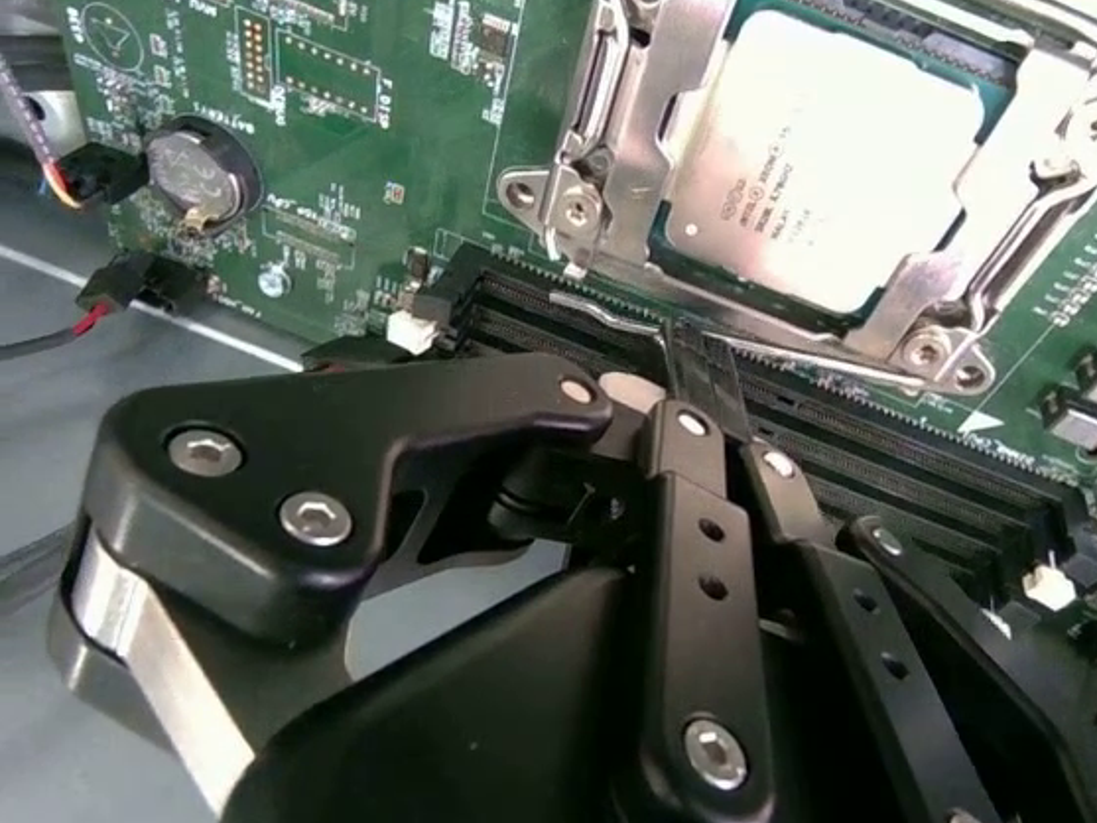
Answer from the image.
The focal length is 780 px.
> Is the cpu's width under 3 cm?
No
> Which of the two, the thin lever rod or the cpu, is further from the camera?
The thin lever rod
